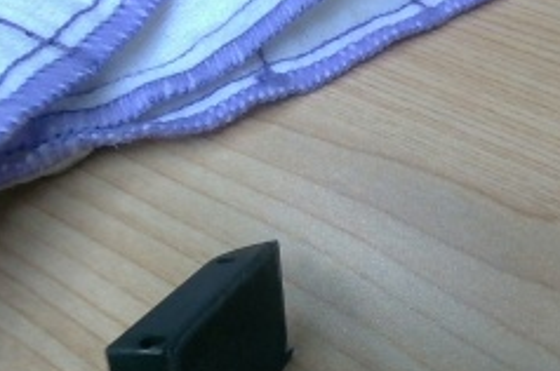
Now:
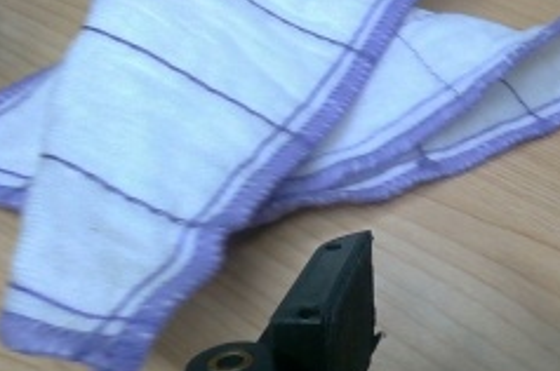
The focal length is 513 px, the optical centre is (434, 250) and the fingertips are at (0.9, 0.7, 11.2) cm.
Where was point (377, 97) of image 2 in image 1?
out of view
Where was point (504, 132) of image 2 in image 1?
[378, 29]
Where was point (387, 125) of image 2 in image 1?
[212, 30]
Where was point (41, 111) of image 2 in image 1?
out of view
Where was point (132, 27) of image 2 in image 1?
out of view
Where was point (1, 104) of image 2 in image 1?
out of view
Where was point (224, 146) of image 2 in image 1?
out of view
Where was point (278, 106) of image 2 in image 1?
[46, 12]
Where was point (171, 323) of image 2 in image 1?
out of view
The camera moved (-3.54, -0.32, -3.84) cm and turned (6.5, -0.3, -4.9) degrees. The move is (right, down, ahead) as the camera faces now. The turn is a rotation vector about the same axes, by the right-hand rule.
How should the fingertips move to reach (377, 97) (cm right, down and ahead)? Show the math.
In image 1: out of view, so can't triangulate
Estimated depth ≈ 17.8 cm
Right of the camera = (x − centre x) × depth / focal length = (377 − 434) × 17.8 / 513 = -2.0 cm
Down from the camera = (y − centre y) × depth / focal length = (97 − 250) × 17.8 / 513 = -5.3 cm
Offset = (right, down, depth) − fingertips = (-2.0, -5.3, 17.8) − (0.9, 0.7, 11.2) = (-2.9, -6.0, 6.6) cm
Is that point where the fingertips would close? no
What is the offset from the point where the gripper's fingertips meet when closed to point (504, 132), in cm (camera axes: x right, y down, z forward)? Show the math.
In image 1: (378, 29)
Lens distortion: small
Without the rotation = (378, 29) rotated by (-6.5, 0.3, 4.9) degrees = (399, 91)
Disparity in x = 399 − 504 = -105 px
Pixels from centre = 399 − 434 = -35 px
Depth = (focal length × move right − pixels from centre × move ahead) / disparity = (513 × (-3.54) − (-35) × (-3.84)) / (-105) = (-1816.02 − 134.4) / (-105) = -1950.42 / (-105) = 18.6 cm
Right of the camera = (x − centre x) × depth / focal length = (504 − 434) × 18.6 / 513 = 2.5 cm
Down from the camera = (y − centre y) × depth / focal length = (132 − 250) × 18.6 / 513 = -4.3 cm
Offset = (right, down, depth) − fingertips = (2.5, -4.3, 18.6) − (0.9, 0.7, 11.2) = (1.6, -5.0, 7.4) cm
Is that point where the fingertips would close? no
